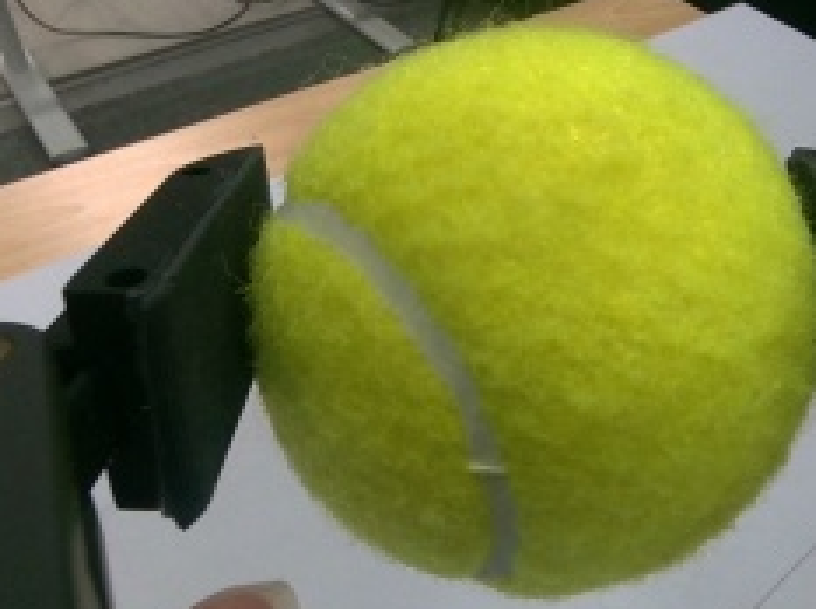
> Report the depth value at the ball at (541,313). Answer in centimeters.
7.5 centimeters
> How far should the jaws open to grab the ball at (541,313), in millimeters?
67 millimeters
